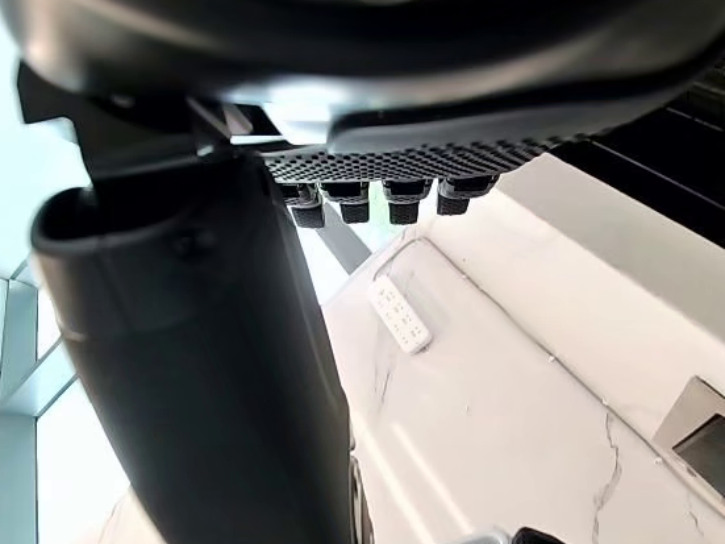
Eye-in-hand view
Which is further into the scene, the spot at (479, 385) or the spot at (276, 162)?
The spot at (479, 385).

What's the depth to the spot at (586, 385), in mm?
Roughly 669 mm.

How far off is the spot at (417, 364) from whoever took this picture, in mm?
Roughly 855 mm.

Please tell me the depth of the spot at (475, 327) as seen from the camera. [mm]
Roughly 824 mm.

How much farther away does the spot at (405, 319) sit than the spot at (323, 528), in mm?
Roughly 829 mm.

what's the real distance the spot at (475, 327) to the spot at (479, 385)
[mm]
Roughly 122 mm.

